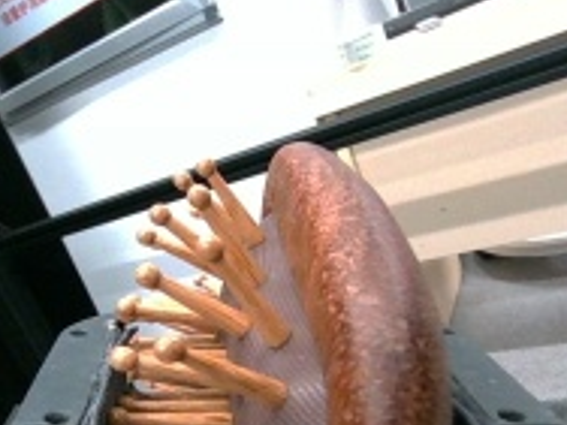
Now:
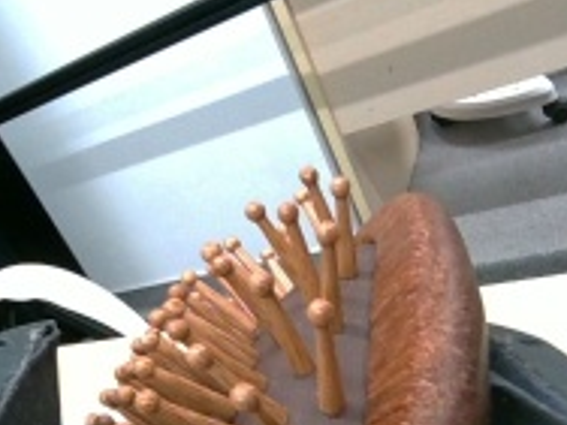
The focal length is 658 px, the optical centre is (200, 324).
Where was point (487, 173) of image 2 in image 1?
[531, 310]
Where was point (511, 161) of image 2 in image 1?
[555, 300]
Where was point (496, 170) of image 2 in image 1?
[540, 308]
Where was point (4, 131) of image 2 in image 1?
[71, 241]
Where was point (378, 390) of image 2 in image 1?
on the gripper
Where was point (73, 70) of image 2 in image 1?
[148, 194]
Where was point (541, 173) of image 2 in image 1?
out of view
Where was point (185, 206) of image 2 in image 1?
hidden
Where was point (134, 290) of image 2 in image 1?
hidden
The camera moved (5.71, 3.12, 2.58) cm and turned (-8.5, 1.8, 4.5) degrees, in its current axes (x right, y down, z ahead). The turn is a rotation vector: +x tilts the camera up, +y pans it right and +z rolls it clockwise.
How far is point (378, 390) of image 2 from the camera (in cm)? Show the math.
In image 1: it moves with the camera, so can't triangulate
Depth by eye: about 7.9 cm
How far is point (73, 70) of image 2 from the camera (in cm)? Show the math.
In image 1: (148, 194)
Lens distortion: small
Without the rotation = (148, 194) rotated by (8.5, -1.8, -4.5) degrees = (110, 94)
Disparity in x = 110 - 73 = 37 px
Pixels from centre = 110 - 200 = -90 px
Depth = (focal length * move right - pixels from centre * move ahead) / disparity = (658 * 5.71 - (-90) * 2.58) / 37 = (3757.18 - (-232.2)) / 37 = 3989.38 / 37 = 107.8 cm
